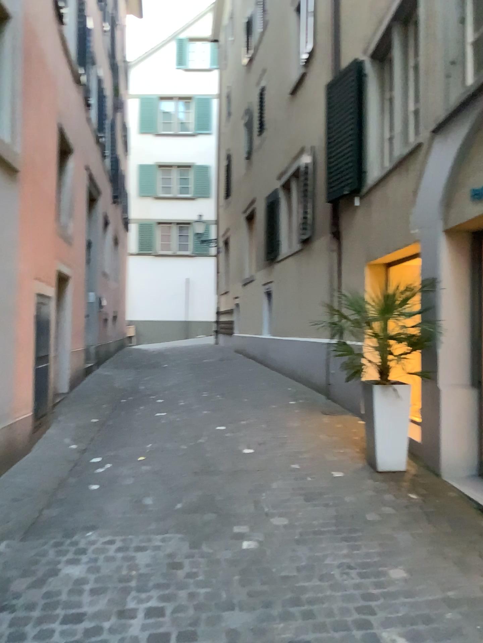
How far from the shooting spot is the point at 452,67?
13.9 feet

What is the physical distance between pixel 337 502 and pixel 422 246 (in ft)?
7.21

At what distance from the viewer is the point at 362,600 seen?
245cm

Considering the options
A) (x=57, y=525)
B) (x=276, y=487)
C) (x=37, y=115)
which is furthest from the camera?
(x=37, y=115)

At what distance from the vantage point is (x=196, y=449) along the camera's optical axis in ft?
15.8

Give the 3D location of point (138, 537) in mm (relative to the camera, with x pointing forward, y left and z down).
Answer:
(3107, 593, 1297)

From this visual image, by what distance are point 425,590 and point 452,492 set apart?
57.4 inches

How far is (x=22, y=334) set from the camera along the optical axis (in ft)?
14.1

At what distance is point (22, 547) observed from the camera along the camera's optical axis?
9.66 ft

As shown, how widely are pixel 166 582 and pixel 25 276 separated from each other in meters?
2.71

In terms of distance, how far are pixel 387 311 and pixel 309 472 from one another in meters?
1.42

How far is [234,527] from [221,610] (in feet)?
2.88

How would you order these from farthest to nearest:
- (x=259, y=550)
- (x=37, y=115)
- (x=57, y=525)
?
(x=37, y=115) > (x=57, y=525) > (x=259, y=550)

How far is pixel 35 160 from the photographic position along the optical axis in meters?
4.51

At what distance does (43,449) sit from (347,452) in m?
2.70

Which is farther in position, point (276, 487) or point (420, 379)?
point (420, 379)

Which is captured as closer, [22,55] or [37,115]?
[22,55]

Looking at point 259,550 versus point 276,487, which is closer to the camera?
point 259,550

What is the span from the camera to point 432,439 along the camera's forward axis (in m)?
4.34

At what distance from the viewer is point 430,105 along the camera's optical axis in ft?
14.3

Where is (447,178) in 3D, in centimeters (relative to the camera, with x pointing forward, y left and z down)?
(415, -161, -106)

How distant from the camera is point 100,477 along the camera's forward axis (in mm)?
4098

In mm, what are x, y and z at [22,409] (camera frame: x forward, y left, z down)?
(4438, 1807, 788)
